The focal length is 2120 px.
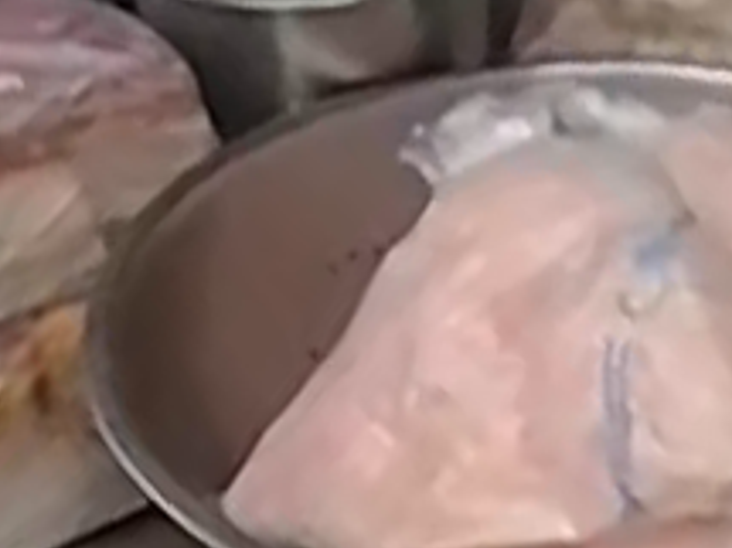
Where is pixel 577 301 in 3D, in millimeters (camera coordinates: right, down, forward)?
(62, 8, 619)

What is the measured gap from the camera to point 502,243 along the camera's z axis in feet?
2.150

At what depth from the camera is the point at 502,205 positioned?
0.678 metres

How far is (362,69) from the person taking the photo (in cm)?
81.2

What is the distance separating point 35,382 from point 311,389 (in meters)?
0.092

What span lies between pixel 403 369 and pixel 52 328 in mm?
126

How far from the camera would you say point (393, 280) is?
704 millimetres

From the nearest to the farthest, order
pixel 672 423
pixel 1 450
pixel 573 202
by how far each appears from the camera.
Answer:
pixel 672 423 < pixel 573 202 < pixel 1 450

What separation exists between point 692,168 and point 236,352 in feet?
0.554

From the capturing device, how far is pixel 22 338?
28.07 inches

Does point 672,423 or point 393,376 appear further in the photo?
point 393,376

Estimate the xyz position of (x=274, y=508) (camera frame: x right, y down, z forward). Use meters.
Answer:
(-0.030, 0.077, 0.694)

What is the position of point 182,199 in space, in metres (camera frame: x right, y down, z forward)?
(-0.064, -0.026, 0.738)

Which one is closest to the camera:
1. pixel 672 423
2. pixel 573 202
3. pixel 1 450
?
pixel 672 423

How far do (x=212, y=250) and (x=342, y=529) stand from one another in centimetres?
10.8

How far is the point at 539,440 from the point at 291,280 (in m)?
0.143

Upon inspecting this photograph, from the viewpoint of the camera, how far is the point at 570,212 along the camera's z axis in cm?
65.0

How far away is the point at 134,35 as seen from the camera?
0.767 m

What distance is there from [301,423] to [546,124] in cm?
13.2

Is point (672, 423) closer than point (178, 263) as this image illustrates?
Yes

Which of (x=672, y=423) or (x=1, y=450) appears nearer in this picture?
(x=672, y=423)

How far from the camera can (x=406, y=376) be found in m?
0.667

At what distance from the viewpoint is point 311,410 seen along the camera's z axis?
0.701 metres
